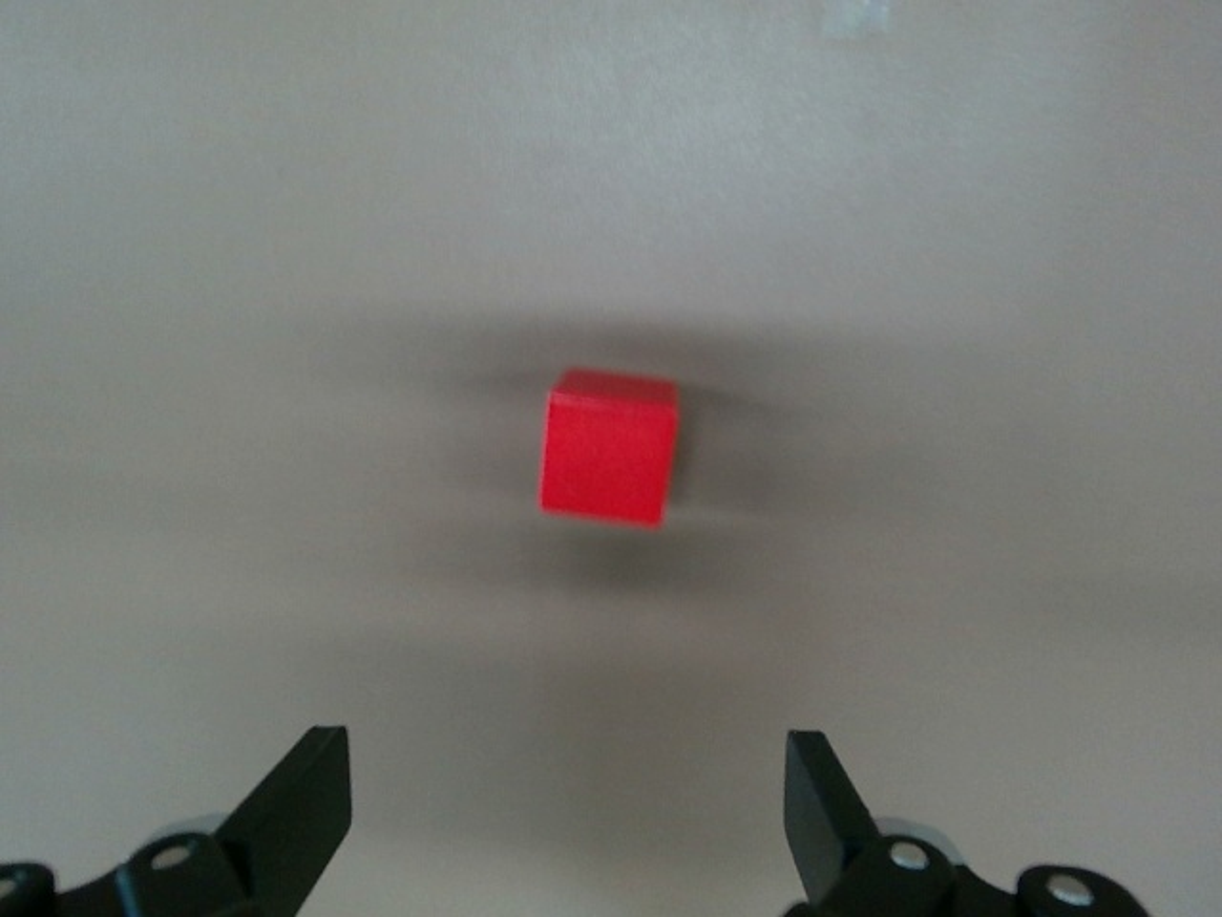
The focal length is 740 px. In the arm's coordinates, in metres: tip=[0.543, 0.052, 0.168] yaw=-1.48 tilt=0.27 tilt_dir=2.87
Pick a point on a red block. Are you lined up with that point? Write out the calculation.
Red block: pixel (613, 447)
Where the gripper would land: (622, 515)
Gap right in the picture ≈ -0.003 m
Gap up in the picture ≈ 0.027 m
Picture right, in the arm's axes = (cos(yaw), sin(yaw)) = (cos(-1.48), sin(-1.48)) = (0.091, -0.996)
Picture up, in the arm's axes = (-sin(yaw), cos(yaw)) = (0.996, 0.091)
Move = gap right · picture right + gap up · picture up = -0.003 · (0.091, -0.996) + 0.027 · (0.996, 0.091) = (0.027, 0.005) m
Target = tip + move = (0.543, 0.052) + (0.027, 0.005) = (0.570, 0.057) m
Length of the move = √(0.027² + 0.005²) = 0.027 m
Lined up (within 0.02 m)? 0.027 ≥ 0.02, so no
